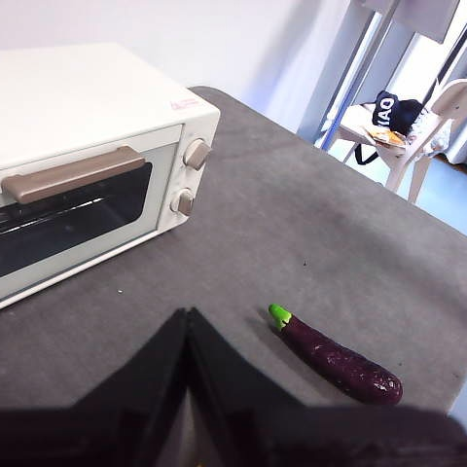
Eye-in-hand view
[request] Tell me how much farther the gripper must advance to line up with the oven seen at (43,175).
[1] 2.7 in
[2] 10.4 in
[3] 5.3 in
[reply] 2
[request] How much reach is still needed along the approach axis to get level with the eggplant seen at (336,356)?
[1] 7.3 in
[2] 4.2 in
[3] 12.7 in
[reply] 3
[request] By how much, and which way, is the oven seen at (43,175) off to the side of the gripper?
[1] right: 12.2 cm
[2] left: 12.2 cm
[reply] 2
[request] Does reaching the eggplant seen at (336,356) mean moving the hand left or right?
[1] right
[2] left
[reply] 1
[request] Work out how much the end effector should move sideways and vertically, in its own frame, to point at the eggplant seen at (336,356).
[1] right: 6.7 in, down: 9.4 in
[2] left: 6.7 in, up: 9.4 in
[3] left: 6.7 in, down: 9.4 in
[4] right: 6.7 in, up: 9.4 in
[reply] 1
